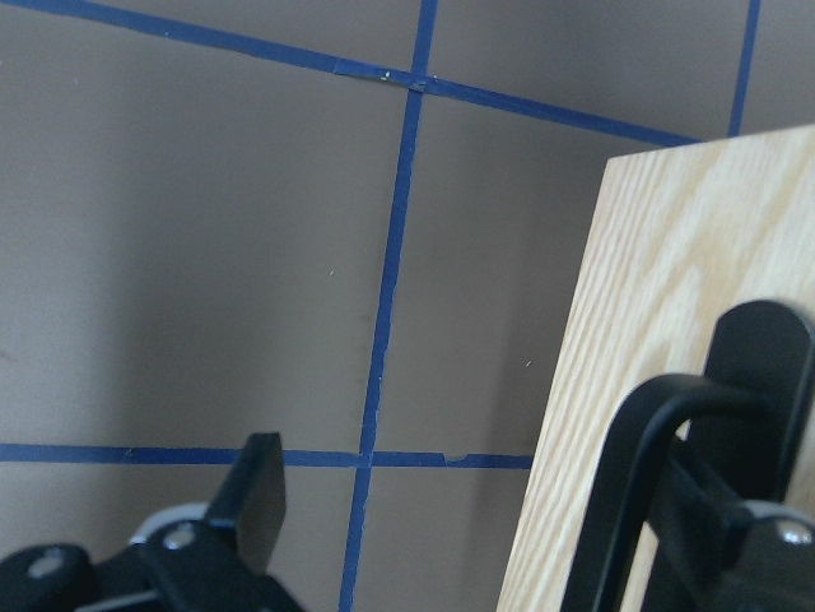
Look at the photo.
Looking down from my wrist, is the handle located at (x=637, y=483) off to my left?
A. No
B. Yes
A

